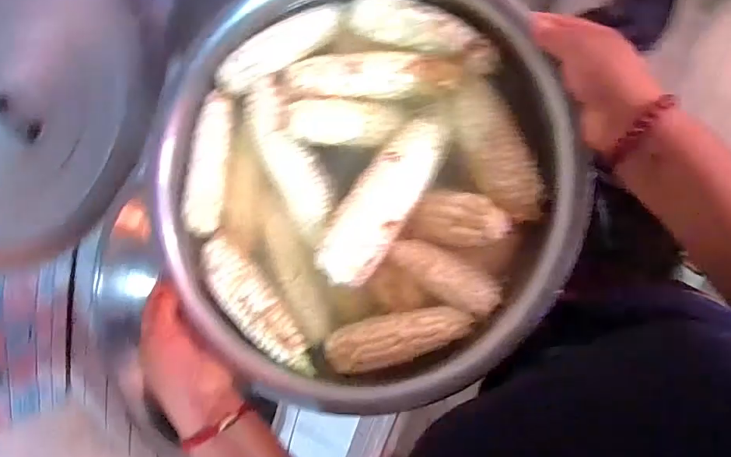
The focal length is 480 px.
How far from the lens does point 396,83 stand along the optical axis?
1.248 feet

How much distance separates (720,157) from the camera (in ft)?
0.75

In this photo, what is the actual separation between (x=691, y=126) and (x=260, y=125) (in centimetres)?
33.6

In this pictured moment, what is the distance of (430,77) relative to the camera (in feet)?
1.23

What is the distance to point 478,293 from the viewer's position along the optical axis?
0.37 meters

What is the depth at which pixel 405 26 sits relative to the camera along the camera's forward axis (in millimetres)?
378

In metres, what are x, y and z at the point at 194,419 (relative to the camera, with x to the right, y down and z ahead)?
(-0.146, 0.142, 0.348)

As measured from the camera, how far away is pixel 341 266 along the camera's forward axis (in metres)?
0.37

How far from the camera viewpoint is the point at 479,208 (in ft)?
1.15

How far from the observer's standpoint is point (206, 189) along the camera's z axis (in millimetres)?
423

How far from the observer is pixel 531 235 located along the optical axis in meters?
0.37

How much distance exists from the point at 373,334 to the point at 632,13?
0.50m

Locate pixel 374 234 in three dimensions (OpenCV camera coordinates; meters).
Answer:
(0.007, 0.005, 0.368)

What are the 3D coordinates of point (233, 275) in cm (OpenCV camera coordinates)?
(-11.9, 3.8, 41.4)
